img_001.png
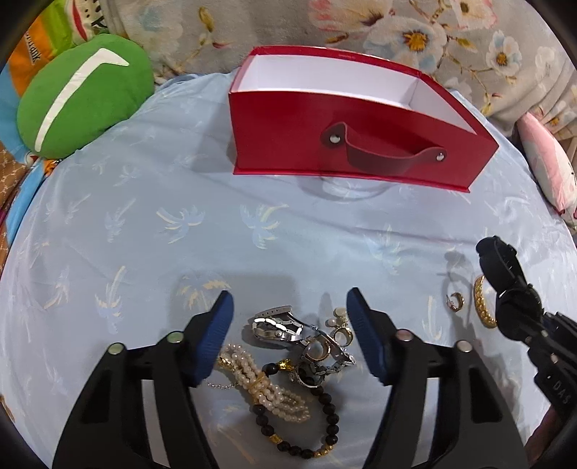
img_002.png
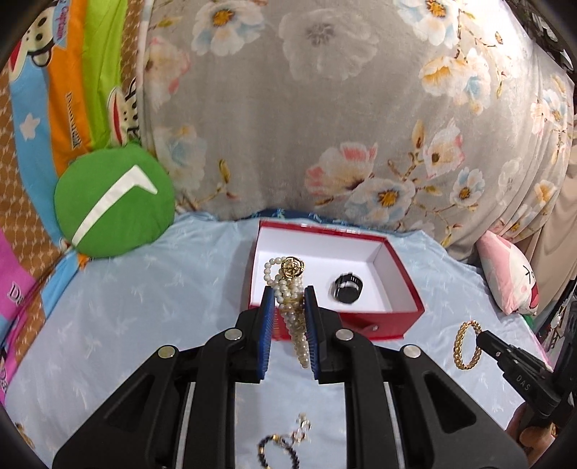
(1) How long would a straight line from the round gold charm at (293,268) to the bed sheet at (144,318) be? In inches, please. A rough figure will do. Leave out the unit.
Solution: 14
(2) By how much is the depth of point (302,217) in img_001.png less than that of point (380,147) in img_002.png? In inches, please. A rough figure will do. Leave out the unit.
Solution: 12
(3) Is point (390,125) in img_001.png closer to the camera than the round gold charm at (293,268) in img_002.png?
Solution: no
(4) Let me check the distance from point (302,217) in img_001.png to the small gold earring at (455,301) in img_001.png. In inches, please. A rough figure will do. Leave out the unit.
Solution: 6
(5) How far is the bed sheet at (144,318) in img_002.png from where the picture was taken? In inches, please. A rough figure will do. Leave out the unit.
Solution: 13
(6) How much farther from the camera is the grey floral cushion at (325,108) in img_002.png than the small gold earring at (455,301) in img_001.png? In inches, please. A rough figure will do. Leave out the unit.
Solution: 12
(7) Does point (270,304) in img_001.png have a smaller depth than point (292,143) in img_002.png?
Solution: yes
